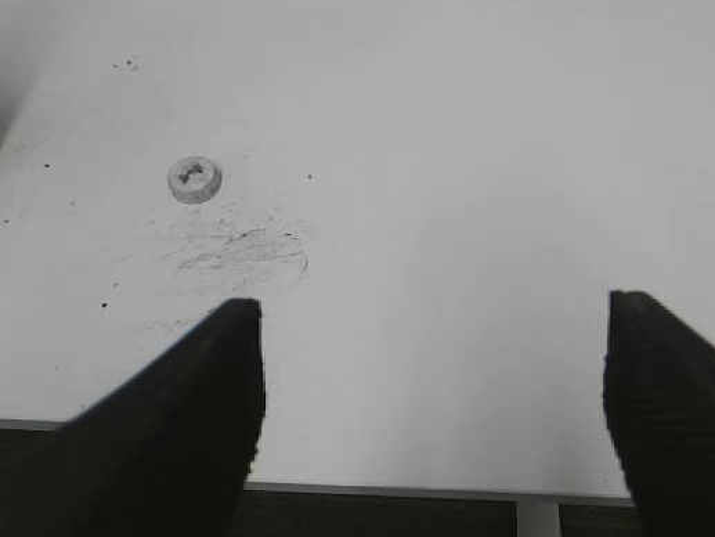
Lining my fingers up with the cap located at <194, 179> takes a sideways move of 0.145 meters to the left.
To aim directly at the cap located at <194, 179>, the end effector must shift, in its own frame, down.
